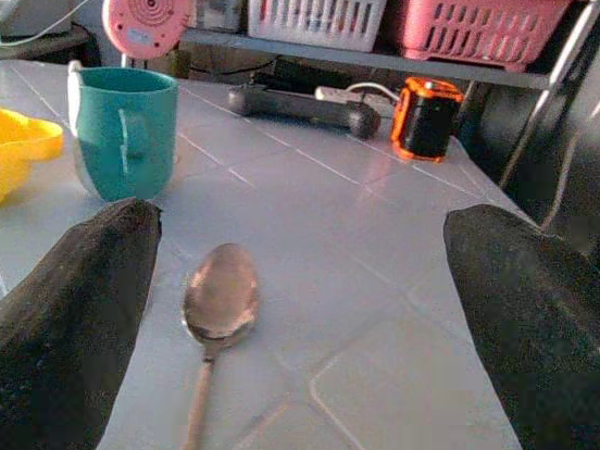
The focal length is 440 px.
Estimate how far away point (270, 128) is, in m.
0.566
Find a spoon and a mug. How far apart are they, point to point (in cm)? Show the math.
Spoon: at (220, 304), depth ≈ 24.7 cm
Mug: at (121, 107), depth ≈ 30.8 cm
Difference across the image ≈ 14.3 cm
Depth difference = 30.8 - 24.7 = 6.1 cm
Distance = √(difference across the image² + depth difference²) = √(14.3² + 6.1²) = 15.5 cm
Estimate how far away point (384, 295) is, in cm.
28.3
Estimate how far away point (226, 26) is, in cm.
76.4
